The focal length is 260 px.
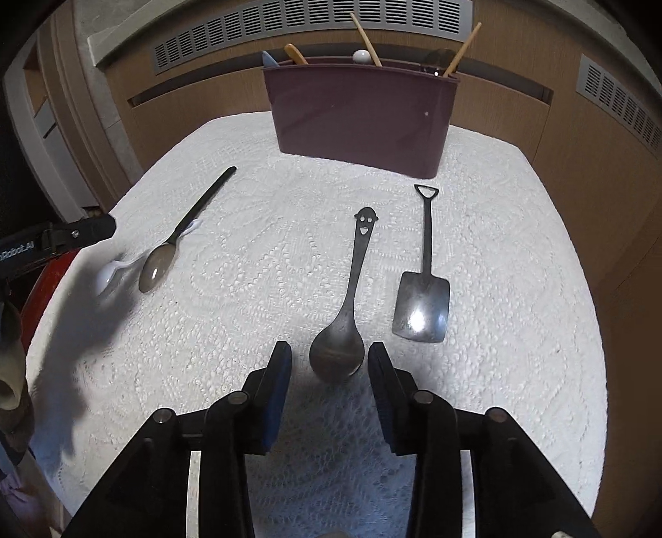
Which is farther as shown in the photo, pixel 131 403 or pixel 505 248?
pixel 505 248

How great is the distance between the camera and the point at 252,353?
0.436ft

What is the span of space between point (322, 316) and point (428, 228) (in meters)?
0.10

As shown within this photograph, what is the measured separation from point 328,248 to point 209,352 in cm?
10.3

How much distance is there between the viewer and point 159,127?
0.45 metres

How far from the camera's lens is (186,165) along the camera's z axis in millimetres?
284

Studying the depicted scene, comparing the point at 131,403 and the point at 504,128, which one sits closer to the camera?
the point at 131,403

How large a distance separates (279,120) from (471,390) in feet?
0.94

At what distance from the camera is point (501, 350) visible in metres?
0.12

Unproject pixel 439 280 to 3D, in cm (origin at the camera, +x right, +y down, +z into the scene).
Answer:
(6.6, 0.7, 14.7)

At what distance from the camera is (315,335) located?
139 millimetres

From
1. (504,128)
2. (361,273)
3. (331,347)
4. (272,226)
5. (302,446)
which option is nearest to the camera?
(302,446)

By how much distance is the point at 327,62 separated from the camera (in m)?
0.22

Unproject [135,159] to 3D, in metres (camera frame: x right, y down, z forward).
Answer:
(-0.557, -0.324, 0.535)

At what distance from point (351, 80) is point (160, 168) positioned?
0.941 ft

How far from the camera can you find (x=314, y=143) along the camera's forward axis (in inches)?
9.66

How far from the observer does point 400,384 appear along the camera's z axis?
0.09 metres

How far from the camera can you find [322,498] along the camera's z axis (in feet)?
0.28

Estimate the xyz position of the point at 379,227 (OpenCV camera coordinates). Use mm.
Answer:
(36, -31, 188)

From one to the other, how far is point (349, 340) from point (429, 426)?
7.5 cm

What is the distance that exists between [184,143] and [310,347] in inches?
15.54

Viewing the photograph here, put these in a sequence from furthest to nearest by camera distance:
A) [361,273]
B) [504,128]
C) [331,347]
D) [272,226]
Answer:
[504,128] → [272,226] → [361,273] → [331,347]

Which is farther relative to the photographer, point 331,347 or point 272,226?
point 272,226
